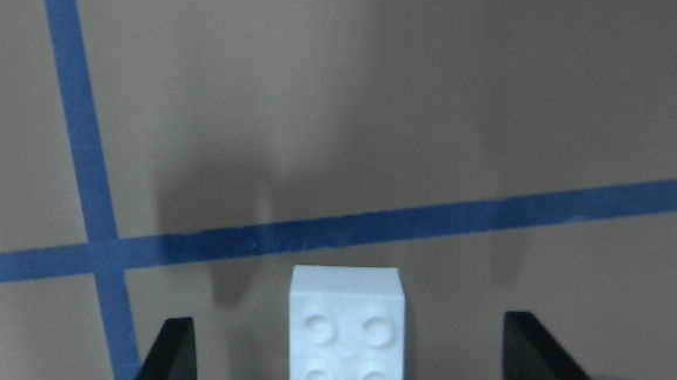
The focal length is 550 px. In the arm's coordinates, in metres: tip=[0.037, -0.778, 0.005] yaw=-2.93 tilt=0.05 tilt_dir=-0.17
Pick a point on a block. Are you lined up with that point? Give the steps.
Block: pixel (347, 351)
Going straight down, the gripper lands at: (345, 330)
Offset right in the picture ≈ 0.000 m
Offset up in the picture ≈ -0.002 m
Picture right, in the arm's axes = (cos(yaw), sin(yaw)) = (cos(-2.93), sin(-2.93)) = (-0.978, -0.210)
Picture up, in the arm's axes = (-sin(yaw), cos(yaw)) = (0.210, -0.978)
Move = offset right · picture right + offset up · picture up = 0.000 · (-0.978, -0.210) + (-0.002) · (0.210, -0.978) = (0.000, 0.002) m
Target = tip + move = (0.037, -0.778) + (0.000, 0.002) = (0.037, -0.776) m
Length of the move = √(0.000² + 0.002²) = 0.002 m
Lined up (within 0.02 m)? 0.002 < 0.02, so yes
